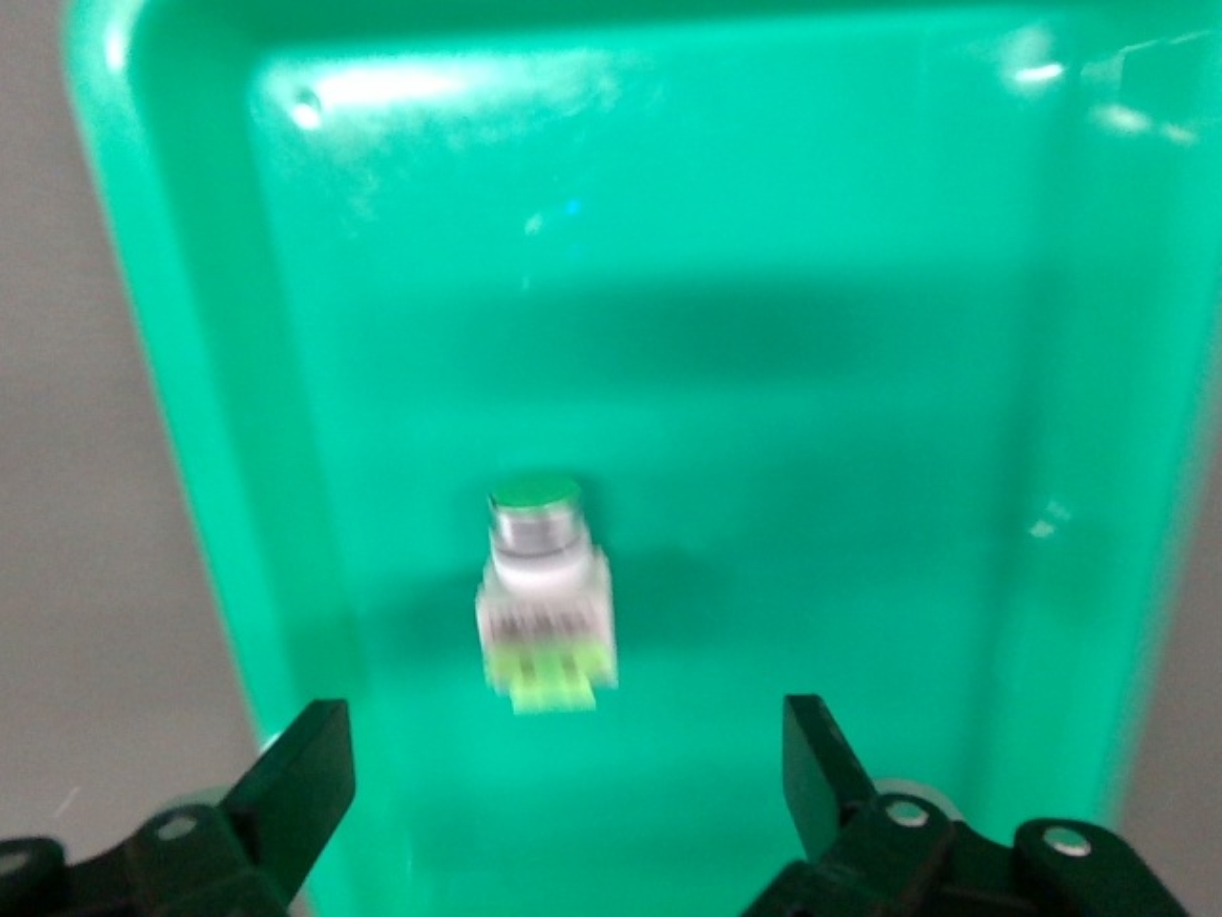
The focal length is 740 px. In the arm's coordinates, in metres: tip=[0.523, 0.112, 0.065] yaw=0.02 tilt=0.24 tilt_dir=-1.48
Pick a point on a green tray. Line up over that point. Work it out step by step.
Green tray: pixel (837, 281)
Going straight down, the gripper lands at: (576, 640)
Gap right in the image ~ 0.073 m
Gap up in the image ~ 0.094 m
Image right, in the arm's axes = (cos(yaw), sin(yaw)) = (cos(0.02), sin(0.02)) = (1.000, 0.020)
Image up, in the arm's axes = (-sin(yaw), cos(yaw)) = (-0.020, 1.000)
Move = gap right * image right + gap up * image up = 0.073 * (1.000, 0.020) + 0.094 * (-0.020, 1.000) = (0.071, 0.095) m
Goal = tip + move = (0.523, 0.112) + (0.071, 0.095) = (0.594, 0.207) m
Distance to move = sqrt(0.071**2 + 0.095**2) = 0.119 m
Lined up to begin with (within 0.02 m)? 0.119 >= 0.02, so no
